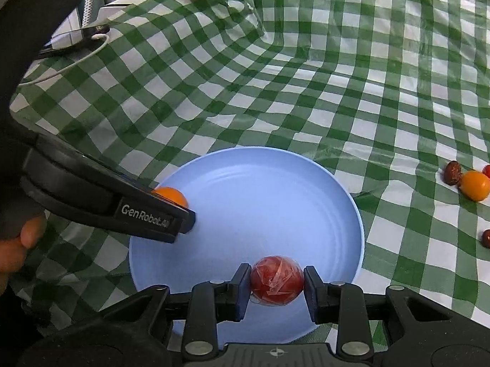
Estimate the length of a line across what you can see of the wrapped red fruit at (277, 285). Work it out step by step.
True size ≈ 2.7 cm
Edges: (277, 255), (277, 305)
Size in pixels = 305 − 255 = 50 px
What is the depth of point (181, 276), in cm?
21.1
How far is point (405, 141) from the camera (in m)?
0.32
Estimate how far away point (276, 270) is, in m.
0.13
